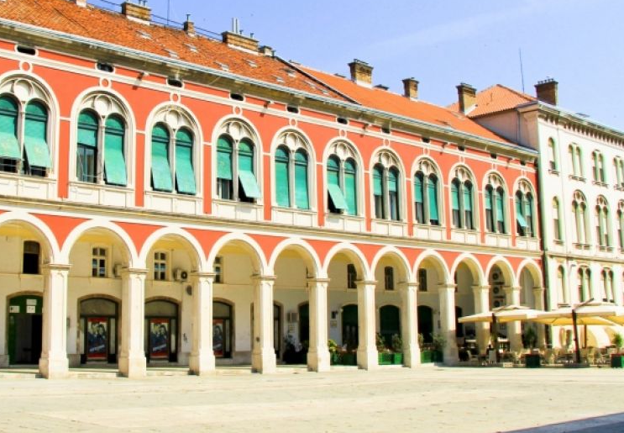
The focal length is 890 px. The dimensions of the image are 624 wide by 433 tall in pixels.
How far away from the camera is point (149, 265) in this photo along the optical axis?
33080 millimetres

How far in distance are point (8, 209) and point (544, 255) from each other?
1157 inches

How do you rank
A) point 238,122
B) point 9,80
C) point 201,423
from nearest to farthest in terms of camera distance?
point 201,423 < point 9,80 < point 238,122

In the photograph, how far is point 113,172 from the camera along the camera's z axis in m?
27.8

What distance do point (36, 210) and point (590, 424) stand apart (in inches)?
654

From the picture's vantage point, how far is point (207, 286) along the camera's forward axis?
1192 inches

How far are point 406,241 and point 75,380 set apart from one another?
17.1 m

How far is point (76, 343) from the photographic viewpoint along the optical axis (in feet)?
101

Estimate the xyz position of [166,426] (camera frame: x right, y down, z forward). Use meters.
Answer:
(-2.40, 3.45, 14.69)

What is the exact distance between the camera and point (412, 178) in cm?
3891

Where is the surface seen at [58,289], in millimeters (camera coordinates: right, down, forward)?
(-7551, 2189, 26065)

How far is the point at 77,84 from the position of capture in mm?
27184

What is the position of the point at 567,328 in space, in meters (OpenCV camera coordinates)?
(13.00, 5.66, 47.35)

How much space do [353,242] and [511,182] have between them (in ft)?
41.0

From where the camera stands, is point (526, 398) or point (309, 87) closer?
point (526, 398)

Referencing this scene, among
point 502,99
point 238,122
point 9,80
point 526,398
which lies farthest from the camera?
point 502,99

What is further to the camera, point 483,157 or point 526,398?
point 483,157

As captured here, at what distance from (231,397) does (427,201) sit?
66.9 feet

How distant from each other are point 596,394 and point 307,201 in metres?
14.5

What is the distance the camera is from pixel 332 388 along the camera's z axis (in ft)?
81.5

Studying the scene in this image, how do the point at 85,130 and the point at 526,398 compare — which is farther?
the point at 85,130

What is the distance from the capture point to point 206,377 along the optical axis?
28.1 metres

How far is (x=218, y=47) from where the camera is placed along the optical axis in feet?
122
